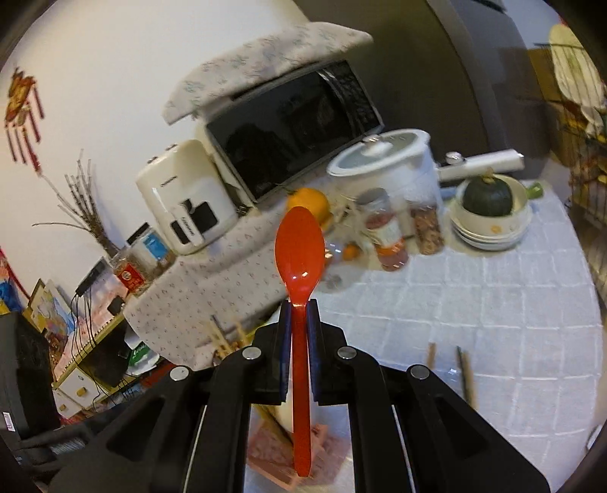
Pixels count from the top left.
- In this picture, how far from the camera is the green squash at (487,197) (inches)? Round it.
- 11 inches
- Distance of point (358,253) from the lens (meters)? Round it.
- 0.49 meters
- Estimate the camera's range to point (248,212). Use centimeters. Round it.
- 66 centimeters
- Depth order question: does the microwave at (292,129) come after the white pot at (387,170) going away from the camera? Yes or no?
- Yes
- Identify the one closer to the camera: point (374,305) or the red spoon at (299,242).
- The red spoon at (299,242)
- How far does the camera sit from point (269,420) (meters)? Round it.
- 0.19 meters
